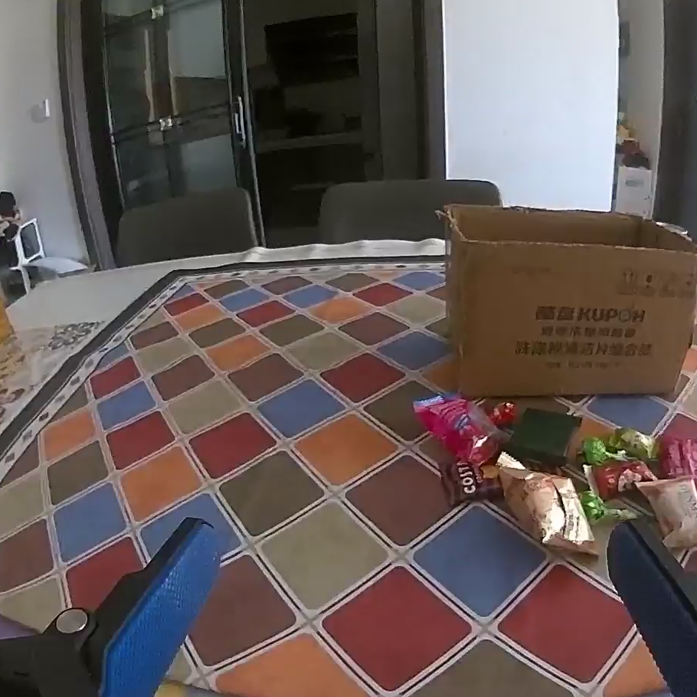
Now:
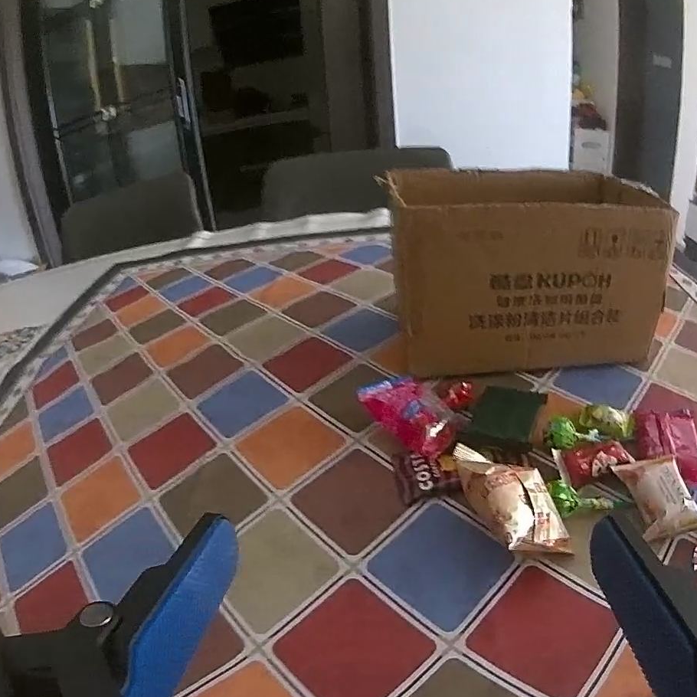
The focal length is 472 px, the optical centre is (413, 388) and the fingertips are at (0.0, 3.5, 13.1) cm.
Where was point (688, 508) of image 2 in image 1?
out of view
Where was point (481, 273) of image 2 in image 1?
[528, 304]
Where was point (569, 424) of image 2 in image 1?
[600, 444]
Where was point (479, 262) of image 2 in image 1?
[527, 294]
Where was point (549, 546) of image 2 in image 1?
[578, 545]
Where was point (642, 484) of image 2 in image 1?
[662, 499]
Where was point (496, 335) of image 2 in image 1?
[539, 361]
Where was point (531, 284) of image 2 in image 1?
[573, 316]
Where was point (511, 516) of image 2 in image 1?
[545, 515]
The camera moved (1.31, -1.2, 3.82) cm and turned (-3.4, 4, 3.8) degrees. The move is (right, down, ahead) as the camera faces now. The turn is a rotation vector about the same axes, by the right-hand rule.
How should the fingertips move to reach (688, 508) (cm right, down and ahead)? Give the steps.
Same point in image 1: out of view, so can't triangulate
Depth: about 25.2 cm
Right of the camera: about 17.2 cm
Down from the camera: about 7.5 cm
From the fingertips = (right, down, depth) - fingertips = (17.2, 7.5, 25.2) - (0.0, 3.5, 13.1) = (17.2, 4.0, 12.1) cm
Between the fingers? no
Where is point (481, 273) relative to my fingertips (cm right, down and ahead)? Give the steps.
Same point in image 1: (528, 304)
Lens distortion: small
With the camera's turn undone = (528, 304) rotated by (3.4, -4, -3.8) degrees = (488, 270)
Parallax in x = 488 - 481 = 7 px, too small to triangulate
Depth: about 33.9 cm
Right of the camera: about 5.0 cm
Down from the camera: about -8.5 cm
From the fingertips = (right, down, depth) - fingertips = (5.0, -8.5, 33.9) - (0.0, 3.5, 13.1) = (5.0, -12.0, 20.8) cm
Between the fingers? no
